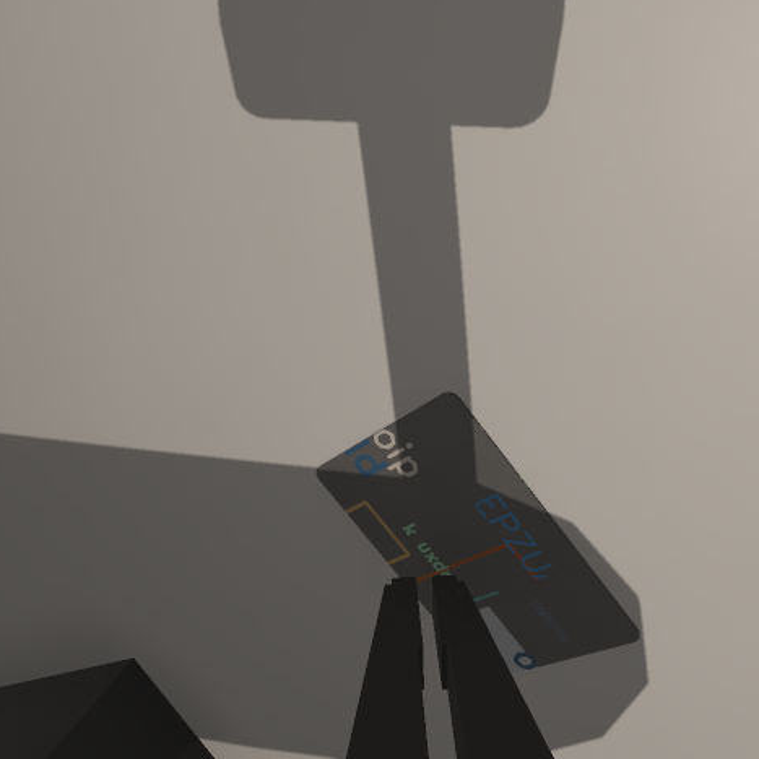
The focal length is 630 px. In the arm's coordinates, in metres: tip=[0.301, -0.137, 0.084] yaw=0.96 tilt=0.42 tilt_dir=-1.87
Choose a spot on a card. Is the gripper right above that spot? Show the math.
Card: at (477, 533)
Going straight down, the gripper lands at: (438, 564)
Offset right in the picture ~ 0.010 m
Offset up in the picture ~ 0.015 m
Picture right, in the arm's axes = (cos(yaw), sin(yaw)) = (cos(0.96), sin(0.96)) = (0.574, 0.819)
Picture up, in the arm's axes = (-sin(yaw), cos(yaw)) = (-0.819, 0.574)
Move = offset right * picture right + offset up * picture up = 0.010 * (0.574, 0.819) + 0.015 * (-0.819, 0.574) = (-0.007, 0.017) m
Goal = tip + move = (0.301, -0.137) + (-0.007, 0.017) = (0.294, -0.120) m
Length of the move = sqrt((-0.007)**2 + 0.017**2) = 0.018 m
Lined up (within 0.02 m)? 0.018 < 0.02, so yes
